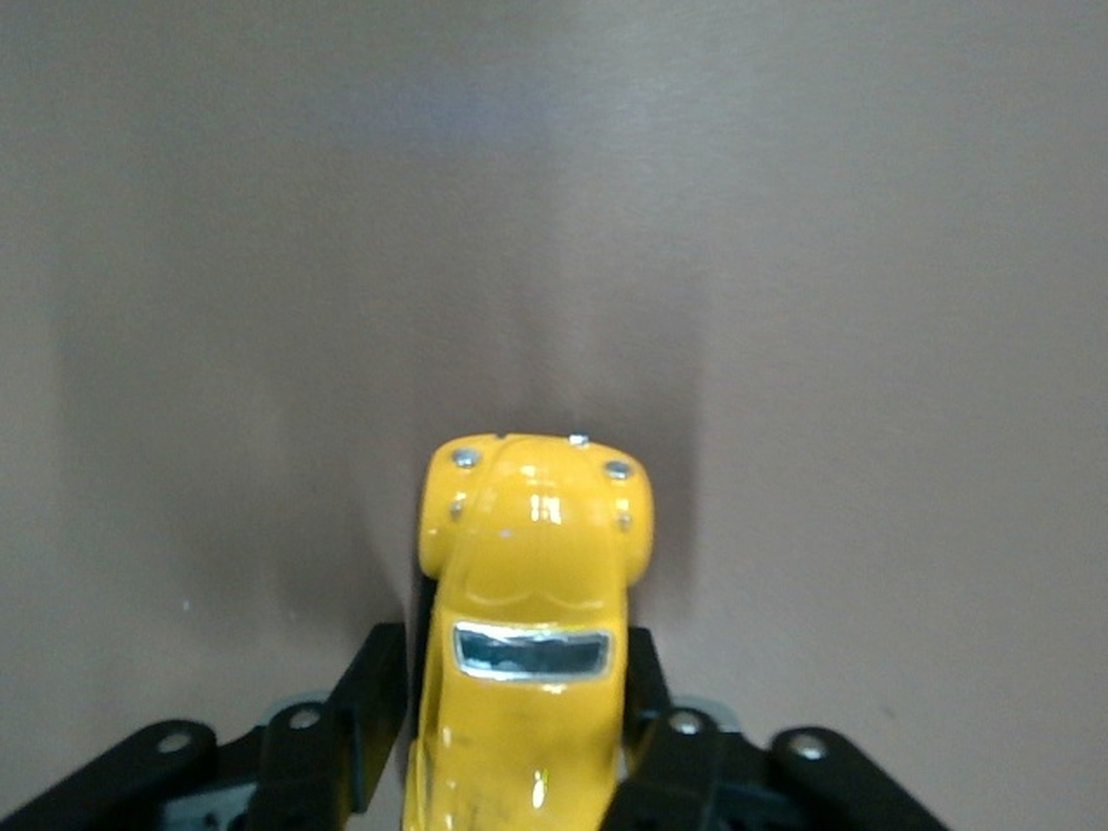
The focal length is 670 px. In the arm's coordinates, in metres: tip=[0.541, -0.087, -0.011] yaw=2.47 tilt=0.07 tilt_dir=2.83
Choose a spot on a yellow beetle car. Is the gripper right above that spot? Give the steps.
Yellow beetle car: at (537, 523)
Going straight down, the gripper lands at: (514, 662)
Offset right in the image ≈ 0.004 m
Offset up in the image ≈ 0.044 m
Image right, in the arm's axes = (cos(yaw), sin(yaw)) = (cos(2.47), sin(2.47)) = (-0.783, 0.622)
Image up, in the arm's axes = (-sin(yaw), cos(yaw)) = (-0.622, -0.783)
Move = offset right * image right + offset up * image up = 0.004 * (-0.783, 0.622) + 0.044 * (-0.622, -0.783) = (-0.030, -0.032) m
Target = tip + move = (0.541, -0.087) + (-0.030, -0.032) = (0.511, -0.119) m
Length of the move = sqrt((-0.030)^2 + (-0.032)^2) = 0.044 m
Lined up (within 0.02 m)? 0.044 >= 0.02, so no
